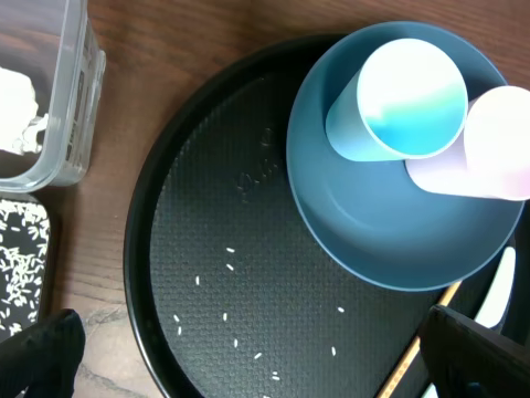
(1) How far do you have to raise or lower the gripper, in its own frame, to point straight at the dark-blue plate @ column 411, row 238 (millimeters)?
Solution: 91 mm down
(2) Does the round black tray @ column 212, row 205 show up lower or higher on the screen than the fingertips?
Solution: Higher
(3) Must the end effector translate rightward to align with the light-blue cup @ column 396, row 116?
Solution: Yes
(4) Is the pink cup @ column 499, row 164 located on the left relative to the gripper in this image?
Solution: No
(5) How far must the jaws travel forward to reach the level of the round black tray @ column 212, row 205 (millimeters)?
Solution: 182 mm
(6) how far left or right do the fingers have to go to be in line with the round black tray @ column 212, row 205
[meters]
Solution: 0.032 m left
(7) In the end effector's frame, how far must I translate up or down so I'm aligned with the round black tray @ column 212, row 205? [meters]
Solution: 0.056 m down
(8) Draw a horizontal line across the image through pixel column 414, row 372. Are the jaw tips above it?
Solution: Yes
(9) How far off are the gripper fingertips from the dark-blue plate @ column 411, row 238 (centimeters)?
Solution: 24.9 cm
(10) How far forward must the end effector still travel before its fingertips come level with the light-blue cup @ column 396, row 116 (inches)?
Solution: 7.8 in
